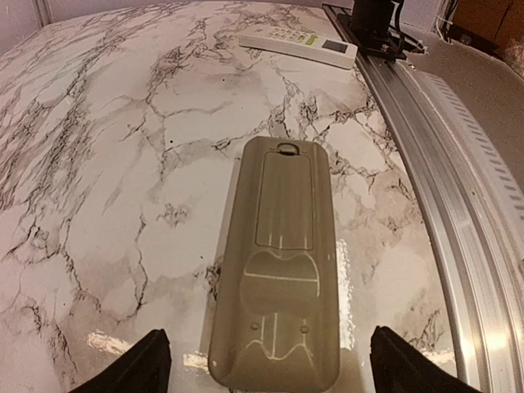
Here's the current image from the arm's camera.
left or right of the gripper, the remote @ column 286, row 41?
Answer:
Going by the photo, right.
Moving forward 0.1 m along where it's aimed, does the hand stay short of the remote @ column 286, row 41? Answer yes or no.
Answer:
yes
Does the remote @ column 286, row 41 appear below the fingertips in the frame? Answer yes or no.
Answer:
No.
